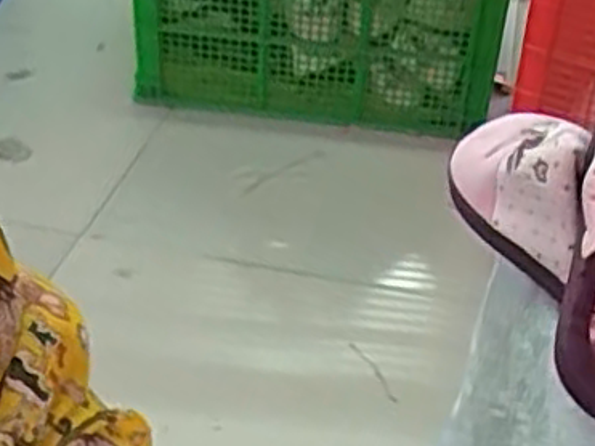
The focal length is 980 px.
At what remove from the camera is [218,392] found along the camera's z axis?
46.14 inches

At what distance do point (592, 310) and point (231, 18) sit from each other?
118.3cm

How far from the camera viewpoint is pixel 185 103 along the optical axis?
161.7 centimetres

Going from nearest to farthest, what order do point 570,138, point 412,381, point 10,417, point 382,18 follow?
1. point 10,417
2. point 570,138
3. point 412,381
4. point 382,18

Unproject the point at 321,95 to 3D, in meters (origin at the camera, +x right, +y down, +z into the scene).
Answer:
(0.041, -0.214, 1.626)

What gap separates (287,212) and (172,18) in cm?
37.6

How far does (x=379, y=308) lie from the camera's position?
4.362 feet

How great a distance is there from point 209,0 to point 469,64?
43.2 cm

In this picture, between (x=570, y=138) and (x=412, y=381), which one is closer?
(x=570, y=138)

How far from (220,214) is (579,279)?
108.1cm

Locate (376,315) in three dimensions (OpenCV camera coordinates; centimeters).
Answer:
(10.7, 12.4, 132.0)

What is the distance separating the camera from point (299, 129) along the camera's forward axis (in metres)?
1.653

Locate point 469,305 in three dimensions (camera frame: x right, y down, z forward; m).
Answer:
(0.241, 0.116, 1.359)

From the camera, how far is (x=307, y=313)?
1326mm

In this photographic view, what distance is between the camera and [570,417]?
0.479 metres

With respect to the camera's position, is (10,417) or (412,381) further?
(412,381)

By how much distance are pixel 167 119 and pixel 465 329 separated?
63.6 centimetres

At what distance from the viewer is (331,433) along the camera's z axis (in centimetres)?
109.4

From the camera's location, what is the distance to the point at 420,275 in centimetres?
142.3

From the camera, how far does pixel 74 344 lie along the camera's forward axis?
0.345 m

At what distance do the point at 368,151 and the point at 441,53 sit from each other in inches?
8.08

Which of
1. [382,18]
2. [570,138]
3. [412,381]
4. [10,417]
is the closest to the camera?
[10,417]
